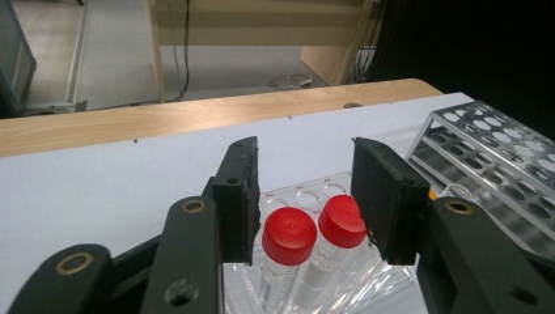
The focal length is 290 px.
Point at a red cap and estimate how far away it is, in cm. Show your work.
Position in the image: (289, 226)
Edge pixels: (284, 263), (295, 208)
Apparent size = √((295 - 284)² + (263 - 208)²) = 56 px
Real size ≈ 2.2 cm
Depth = focal length · real size / apparent size = 290 · 2.2 / 56 = 11.4 cm
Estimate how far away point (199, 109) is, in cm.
42.2
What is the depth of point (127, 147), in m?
0.309
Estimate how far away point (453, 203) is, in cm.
7.1
